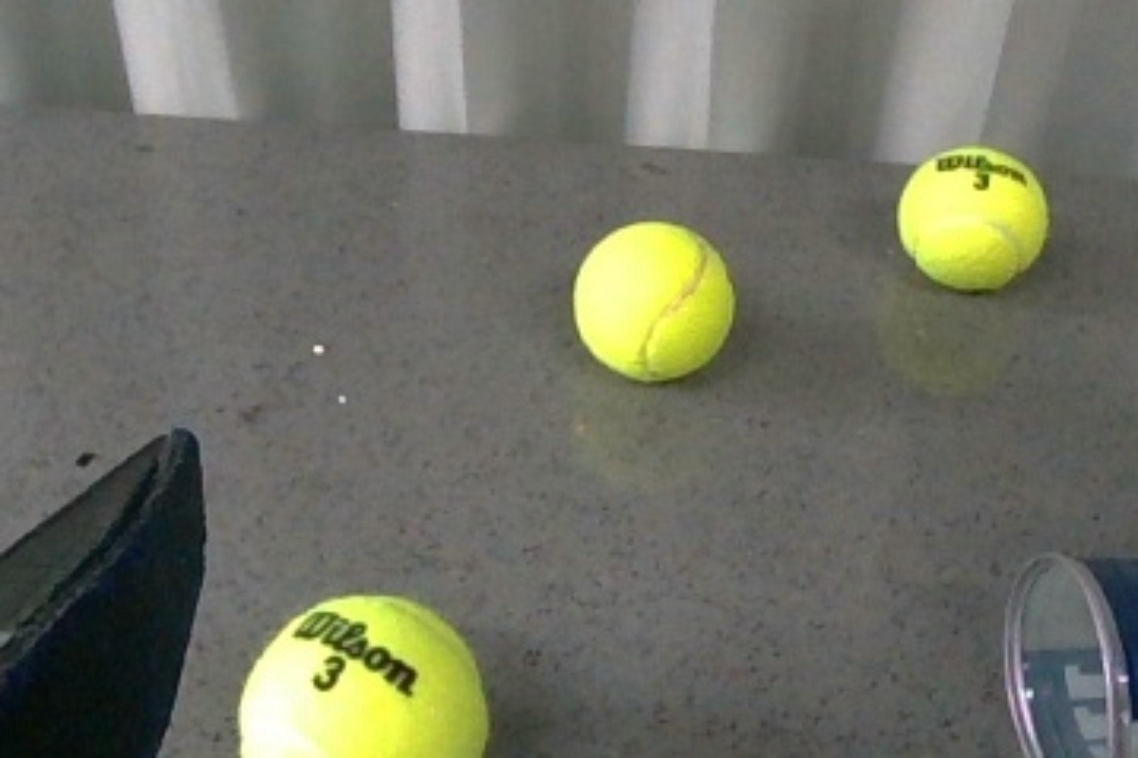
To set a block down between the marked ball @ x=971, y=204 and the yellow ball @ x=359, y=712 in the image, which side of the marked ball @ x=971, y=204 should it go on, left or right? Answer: Left
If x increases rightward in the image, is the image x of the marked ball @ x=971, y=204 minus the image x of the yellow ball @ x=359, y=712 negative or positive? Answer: Positive
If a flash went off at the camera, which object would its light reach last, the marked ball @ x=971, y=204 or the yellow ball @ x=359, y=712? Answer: The marked ball
